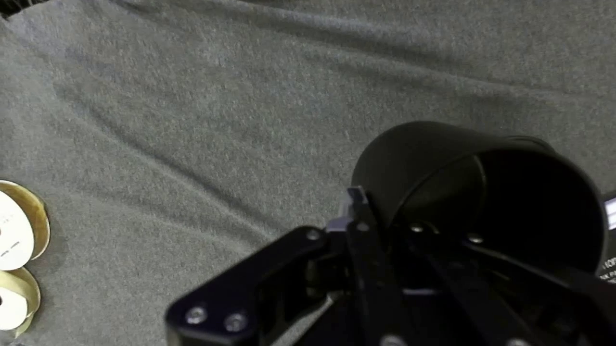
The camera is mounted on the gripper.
real distance pixel [541, 78] to pixel [84, 226]: 0.48 meters
pixel [60, 329] distance to camera: 0.44 meters
spatial distance pixel [60, 329] to pixel [194, 296]: 0.48 meters
pixel [194, 296] vs pixel [143, 235] closest: pixel [194, 296]
pixel [541, 78] distance to camera: 0.30 meters
far object pixel [84, 226] vs pixel [206, 33]: pixel [84, 226]
estimated depth of pixel [398, 80]: 0.32 meters
